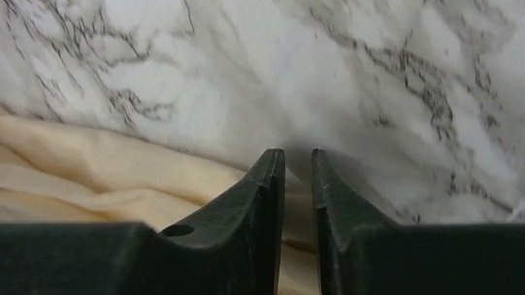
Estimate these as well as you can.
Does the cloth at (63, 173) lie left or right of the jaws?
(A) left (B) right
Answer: A
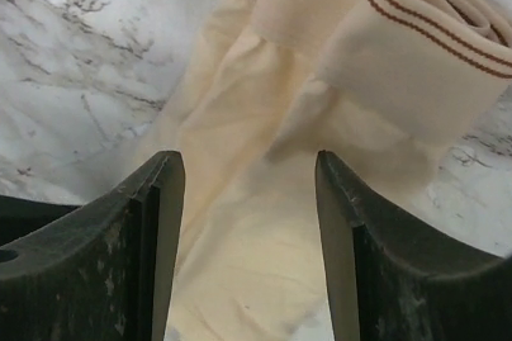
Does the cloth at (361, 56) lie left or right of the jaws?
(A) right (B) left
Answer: A
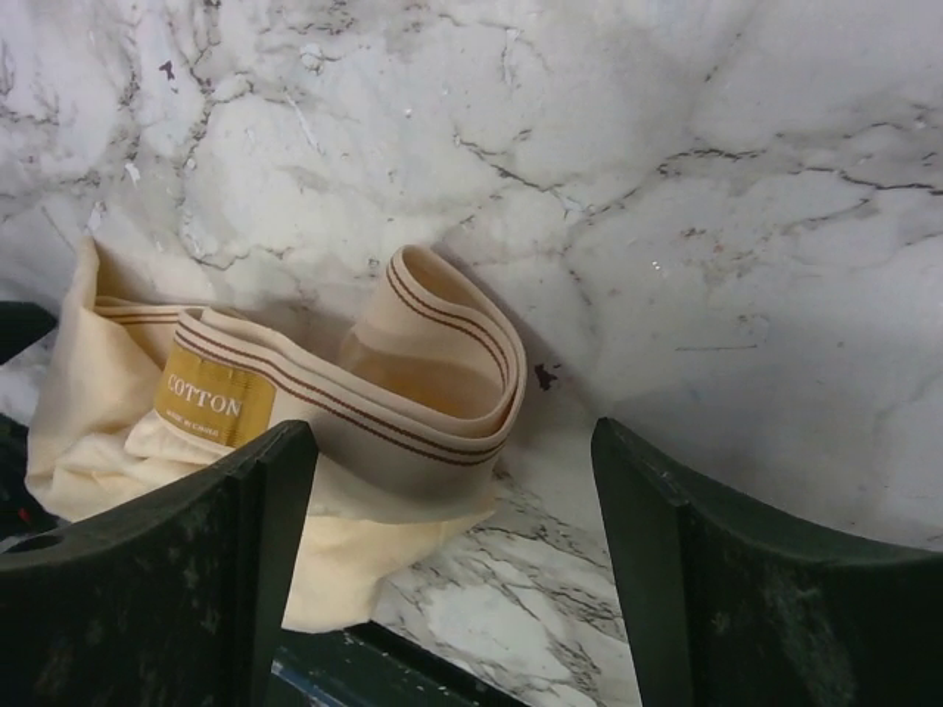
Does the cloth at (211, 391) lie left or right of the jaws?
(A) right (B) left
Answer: B
